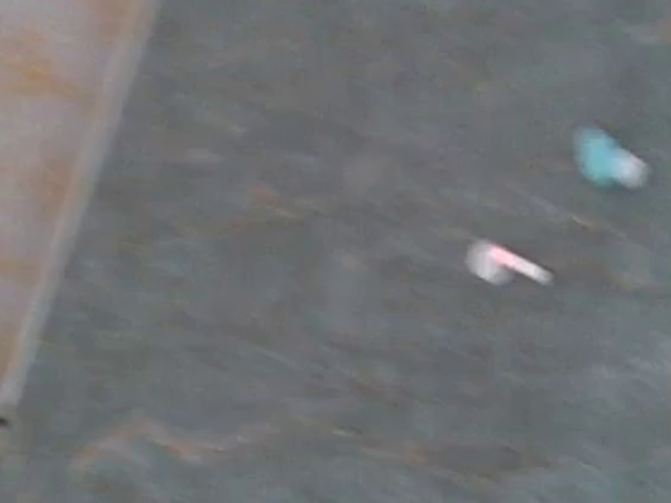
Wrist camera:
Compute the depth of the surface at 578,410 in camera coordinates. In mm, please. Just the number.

369

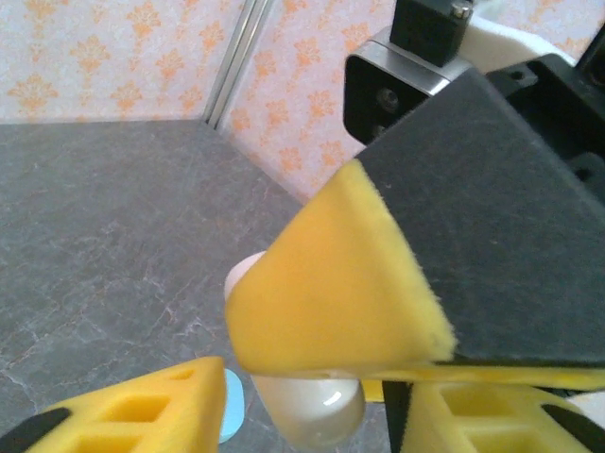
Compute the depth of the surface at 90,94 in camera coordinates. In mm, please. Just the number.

560

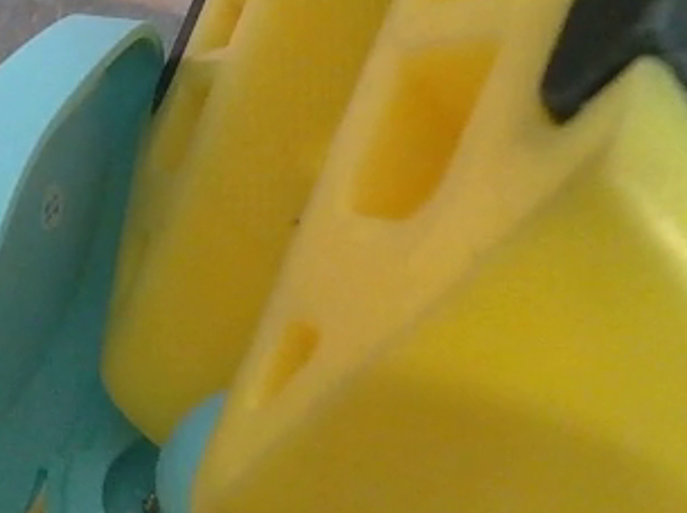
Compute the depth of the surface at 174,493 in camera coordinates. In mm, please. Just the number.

69

